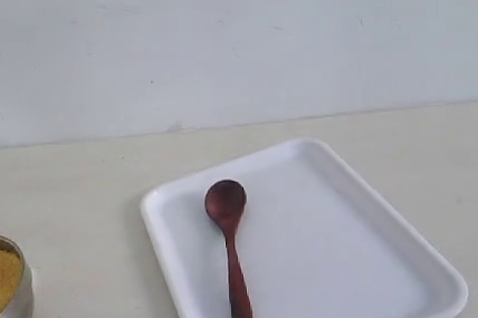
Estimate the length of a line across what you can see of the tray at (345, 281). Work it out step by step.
Actual size ≈ 20.0 cm
Edge pixels: (175, 300), (402, 218)
Apparent size = √((402 - 175)² + (300 - 218)²) = 241 px
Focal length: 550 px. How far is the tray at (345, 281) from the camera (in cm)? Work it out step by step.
Distance from the camera = focal length × actual size / apparent size = 550 × 20.0 / 241 = 45.6 cm
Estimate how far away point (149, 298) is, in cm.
46.7
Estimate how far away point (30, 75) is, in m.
0.652
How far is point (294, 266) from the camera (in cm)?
45.8
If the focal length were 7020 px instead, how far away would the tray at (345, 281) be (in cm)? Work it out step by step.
Distance from the camera = focal length × actual size / apparent size = 7020 × 20.0 / 241 = 582.6 cm
